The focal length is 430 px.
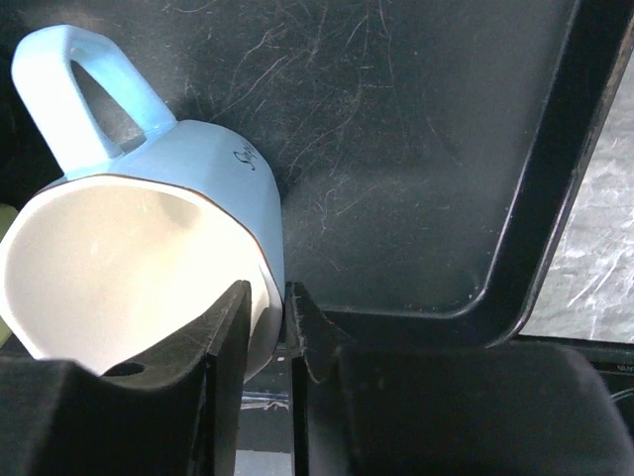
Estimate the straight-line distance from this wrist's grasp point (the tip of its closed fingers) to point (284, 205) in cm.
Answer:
8.9

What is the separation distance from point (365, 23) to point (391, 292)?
0.475 feet

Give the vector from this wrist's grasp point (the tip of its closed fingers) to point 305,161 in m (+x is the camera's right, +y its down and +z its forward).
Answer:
(0.011, -0.057, 0.071)

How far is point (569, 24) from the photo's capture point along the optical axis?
196 mm

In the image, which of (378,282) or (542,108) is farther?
(378,282)

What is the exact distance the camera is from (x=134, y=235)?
0.165 m

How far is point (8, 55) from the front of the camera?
189mm

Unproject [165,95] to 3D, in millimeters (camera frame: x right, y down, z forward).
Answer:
(-73, -68, 201)

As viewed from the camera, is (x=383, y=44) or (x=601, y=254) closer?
(x=383, y=44)

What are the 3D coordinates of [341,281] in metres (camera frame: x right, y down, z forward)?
(0.014, 0.025, 0.253)

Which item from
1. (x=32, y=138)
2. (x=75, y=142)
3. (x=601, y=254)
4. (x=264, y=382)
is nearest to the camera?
(x=75, y=142)

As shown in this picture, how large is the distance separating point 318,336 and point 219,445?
29 millimetres

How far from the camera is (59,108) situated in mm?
110

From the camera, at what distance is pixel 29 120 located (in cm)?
20.2

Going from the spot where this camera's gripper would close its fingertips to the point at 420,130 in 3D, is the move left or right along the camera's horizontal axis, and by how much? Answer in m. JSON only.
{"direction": "right", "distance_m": 0.067}

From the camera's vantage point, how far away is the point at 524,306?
0.235m

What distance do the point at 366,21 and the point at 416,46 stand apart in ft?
0.084

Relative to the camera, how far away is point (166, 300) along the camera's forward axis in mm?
174

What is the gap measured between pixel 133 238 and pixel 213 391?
109mm

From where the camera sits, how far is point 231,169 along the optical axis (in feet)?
0.485

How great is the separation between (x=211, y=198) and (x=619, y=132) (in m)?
0.211

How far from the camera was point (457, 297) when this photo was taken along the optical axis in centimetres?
26.0

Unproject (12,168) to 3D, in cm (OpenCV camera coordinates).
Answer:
(-16.1, -3.7, 21.3)

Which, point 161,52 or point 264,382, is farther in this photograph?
point 264,382

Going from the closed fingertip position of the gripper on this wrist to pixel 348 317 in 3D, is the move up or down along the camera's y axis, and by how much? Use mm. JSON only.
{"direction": "down", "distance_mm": 30}

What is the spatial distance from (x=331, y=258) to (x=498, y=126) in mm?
108

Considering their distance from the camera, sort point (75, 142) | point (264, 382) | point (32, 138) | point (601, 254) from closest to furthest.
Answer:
1. point (75, 142)
2. point (32, 138)
3. point (601, 254)
4. point (264, 382)
